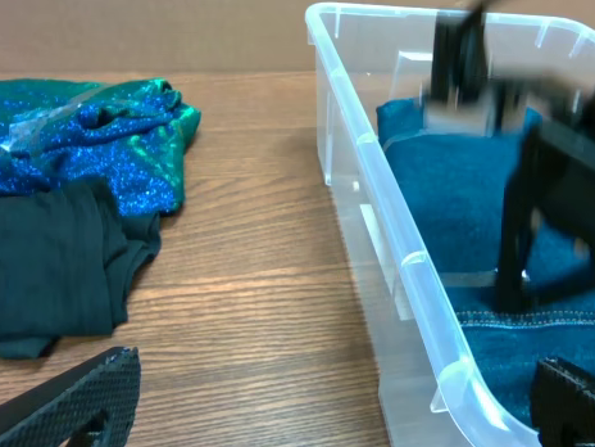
Q1. Can you tell how far the surface at (385,221) is from the camera? Reply in plain English.
A1. Looking through the camera, the surface at (385,221) is about 6.3 in away.

Q2. Can you tell how far the surface at (113,131) is from the camera? Reply in plain English.
A2. Looking through the camera, the surface at (113,131) is about 13.5 in away.

Q3. Can you tell how far the surface at (289,37) is from the camera? Reply in plain English.
A3. Looking through the camera, the surface at (289,37) is about 22.6 in away.

Q4. Can you tell how far the surface at (344,365) is from the camera? Reply in plain English.
A4. Looking through the camera, the surface at (344,365) is about 10.1 in away.

Q5. Can you tell how far the surface at (160,91) is from the camera? Reply in plain English.
A5. Looking through the camera, the surface at (160,91) is about 16.0 in away.

Q6. Can you tell how far the surface at (351,50) is from the camera? Reply in plain English.
A6. Looking through the camera, the surface at (351,50) is about 15.3 in away.

Q7. camera to the surface at (522,31) distance pls
Reply in plain English.
A7. Looking through the camera, the surface at (522,31) is about 15.3 in away.

Q8. what is distance between the surface at (351,50) and the surface at (113,131)
Reply in plain English.
A8. The surface at (113,131) lies at a distance from the surface at (351,50) of about 8.7 in.

